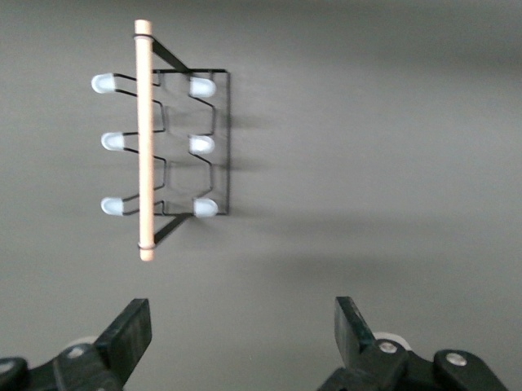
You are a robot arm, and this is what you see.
(1) Looking down the gripper's axis, how far ahead of the tips is the rack at [196, 142]? Use meters.
Solution: That'd be 0.20 m.
(2) Operator check: the rack at [196, 142] left or right of TCP?
Solution: I'm going with left.
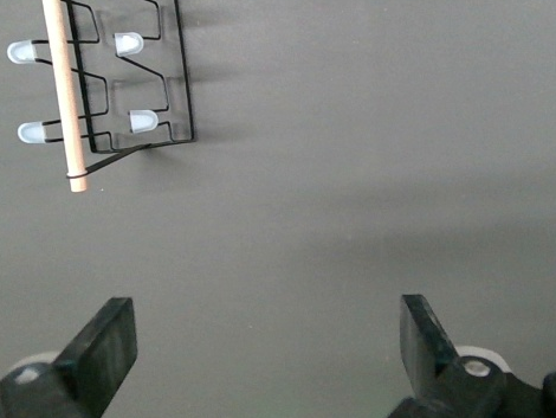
(3) Looking down the gripper's axis, how far ahead of the tips is the holder at [59, 60]? Use meters.
Solution: That'd be 0.25 m.
(4) Operator check: the holder at [59, 60] left or right of TCP?
Solution: I'm going with left.
